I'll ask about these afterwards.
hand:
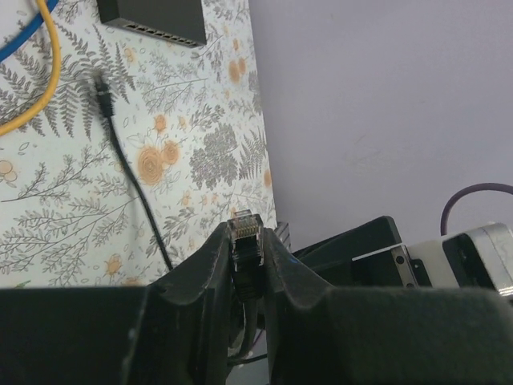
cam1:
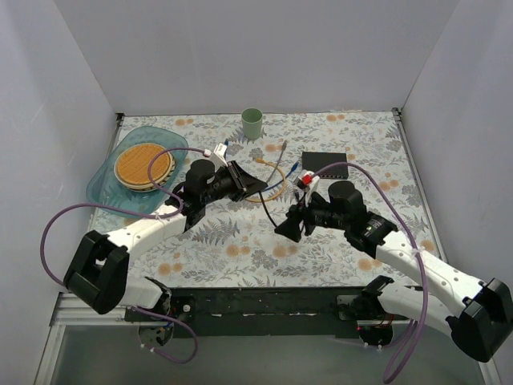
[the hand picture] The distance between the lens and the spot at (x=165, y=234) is 15 inches.
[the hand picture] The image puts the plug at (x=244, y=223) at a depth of 5 inches.
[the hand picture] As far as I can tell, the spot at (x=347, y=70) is 25 inches from the camera.
